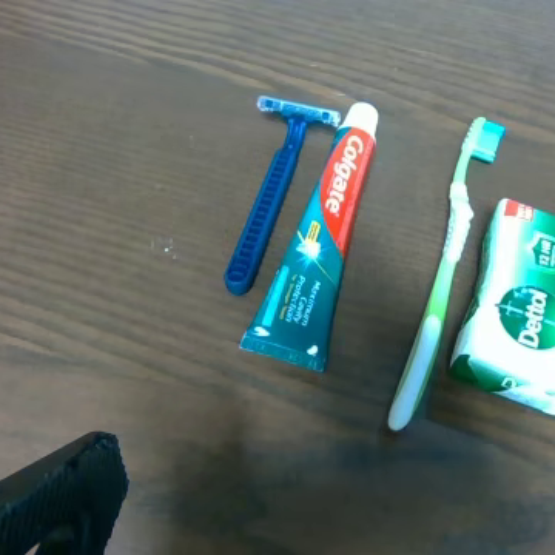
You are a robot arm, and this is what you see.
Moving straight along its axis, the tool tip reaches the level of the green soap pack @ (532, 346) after 0.086 metres.
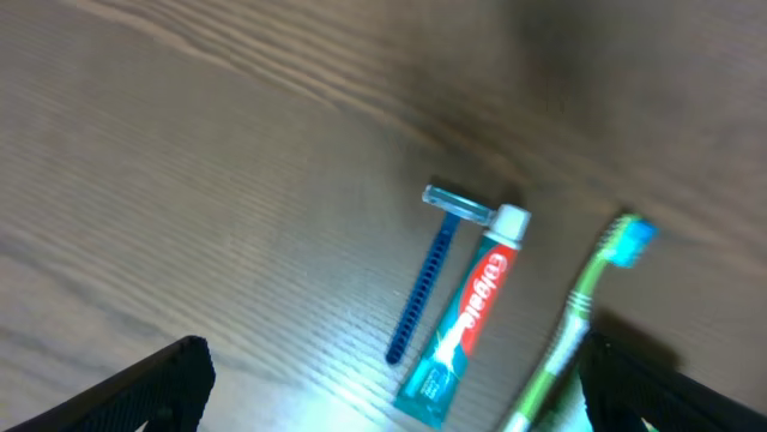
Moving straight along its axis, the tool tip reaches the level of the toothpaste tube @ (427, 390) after 0.098 metres.
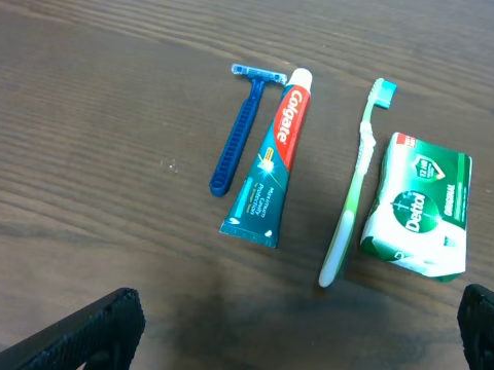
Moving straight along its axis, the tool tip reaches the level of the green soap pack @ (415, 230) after 0.086 metres.
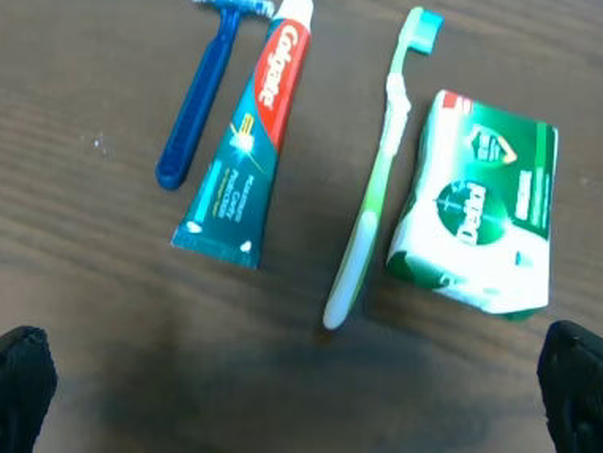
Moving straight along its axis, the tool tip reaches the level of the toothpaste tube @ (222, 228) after 0.102 metres.
